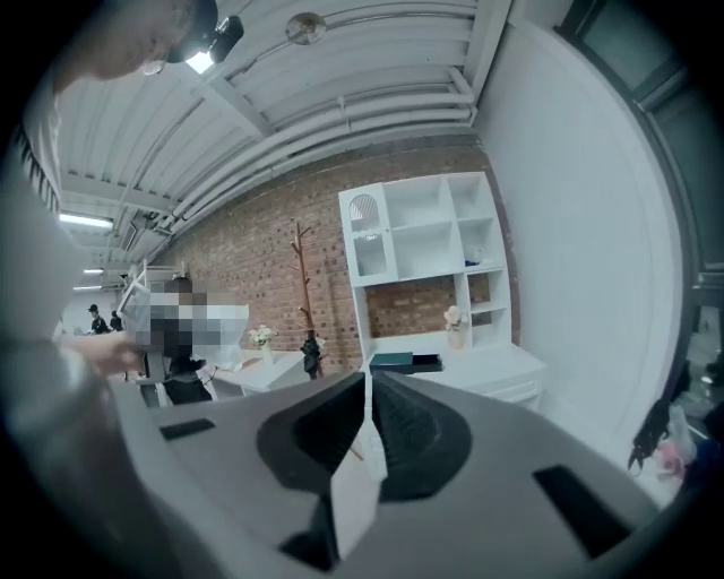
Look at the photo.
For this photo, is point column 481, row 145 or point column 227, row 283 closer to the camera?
point column 481, row 145
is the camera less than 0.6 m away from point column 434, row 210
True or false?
false
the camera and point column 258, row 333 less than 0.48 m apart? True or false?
false
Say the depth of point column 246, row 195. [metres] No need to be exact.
1.6 m
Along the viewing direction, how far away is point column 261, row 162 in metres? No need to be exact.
1.2 m
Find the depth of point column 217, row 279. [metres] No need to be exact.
1.7 m
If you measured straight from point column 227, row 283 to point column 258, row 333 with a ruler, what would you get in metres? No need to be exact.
1.0 m
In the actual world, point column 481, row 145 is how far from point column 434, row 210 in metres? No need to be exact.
0.9 m
